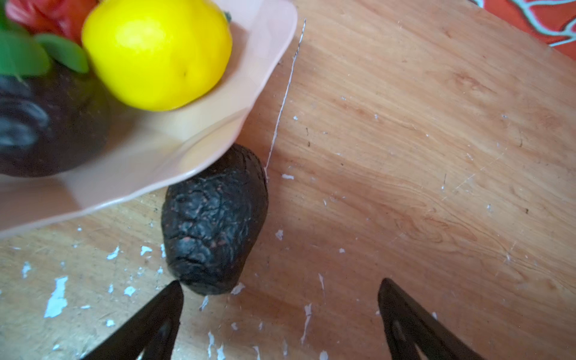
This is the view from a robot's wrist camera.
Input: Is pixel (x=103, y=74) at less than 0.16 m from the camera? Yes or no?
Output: yes
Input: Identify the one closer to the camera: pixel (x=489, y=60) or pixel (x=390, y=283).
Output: pixel (x=390, y=283)
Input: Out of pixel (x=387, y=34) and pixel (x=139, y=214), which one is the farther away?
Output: pixel (x=387, y=34)
